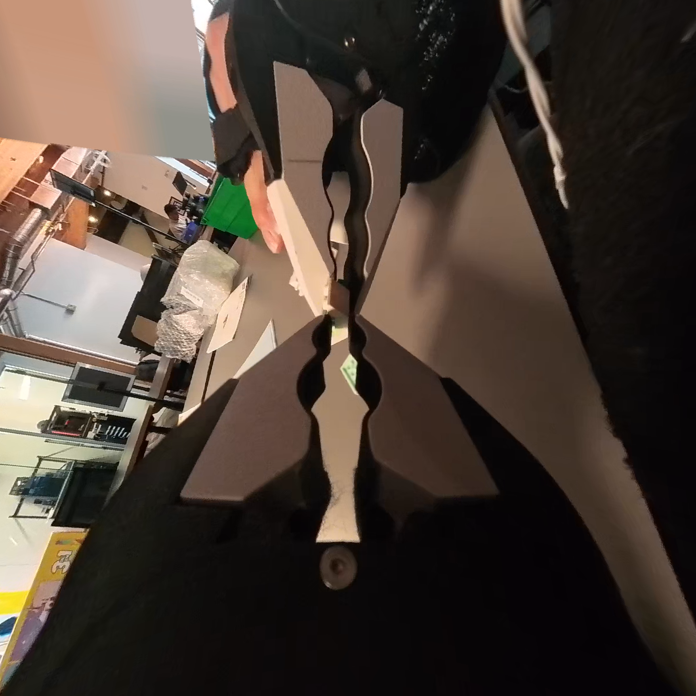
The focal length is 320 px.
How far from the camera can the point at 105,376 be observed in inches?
74.54

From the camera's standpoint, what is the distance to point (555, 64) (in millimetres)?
105

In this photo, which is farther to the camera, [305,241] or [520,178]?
[520,178]

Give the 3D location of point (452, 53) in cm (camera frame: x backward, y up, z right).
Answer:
(-19.7, 17.9, 6.3)

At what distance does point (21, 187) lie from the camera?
15.953 feet

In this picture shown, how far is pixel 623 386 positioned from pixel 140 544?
0.125 meters

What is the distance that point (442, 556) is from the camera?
5.1 cm

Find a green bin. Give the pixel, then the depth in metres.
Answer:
(229, 208), 0.626 metres

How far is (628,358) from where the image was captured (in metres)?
0.088

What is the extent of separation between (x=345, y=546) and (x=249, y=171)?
0.166m

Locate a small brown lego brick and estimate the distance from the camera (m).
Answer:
(339, 296), 0.152 m

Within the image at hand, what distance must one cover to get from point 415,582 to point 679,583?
93 millimetres

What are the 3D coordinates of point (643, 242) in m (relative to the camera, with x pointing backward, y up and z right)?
(-0.075, 0.024, 0.067)

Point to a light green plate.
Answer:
(351, 375)

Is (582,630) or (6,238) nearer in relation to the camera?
(582,630)

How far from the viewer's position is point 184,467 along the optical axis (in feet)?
0.225

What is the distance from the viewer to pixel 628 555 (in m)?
0.097

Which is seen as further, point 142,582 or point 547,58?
point 547,58

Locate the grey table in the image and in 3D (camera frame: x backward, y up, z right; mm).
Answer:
[456,299], at (-183, 27, 61)

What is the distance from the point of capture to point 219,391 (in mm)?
90
